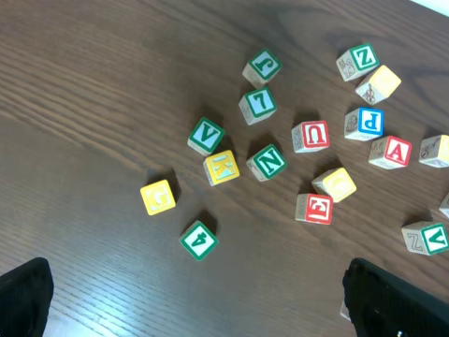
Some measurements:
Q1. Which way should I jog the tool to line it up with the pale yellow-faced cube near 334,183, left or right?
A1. Right.

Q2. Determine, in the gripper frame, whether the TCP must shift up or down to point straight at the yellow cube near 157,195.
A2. Down.

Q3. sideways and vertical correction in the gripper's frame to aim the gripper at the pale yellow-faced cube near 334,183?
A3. Right 15.3 centimetres / down 9.0 centimetres.

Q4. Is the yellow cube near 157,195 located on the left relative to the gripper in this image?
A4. Yes.

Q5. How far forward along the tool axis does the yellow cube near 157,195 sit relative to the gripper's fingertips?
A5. 20.3 centimetres.

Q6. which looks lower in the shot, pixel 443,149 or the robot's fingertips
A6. The robot's fingertips.

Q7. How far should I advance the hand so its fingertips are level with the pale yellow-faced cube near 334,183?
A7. 22.3 centimetres.

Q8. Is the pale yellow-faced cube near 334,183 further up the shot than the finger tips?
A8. Yes.

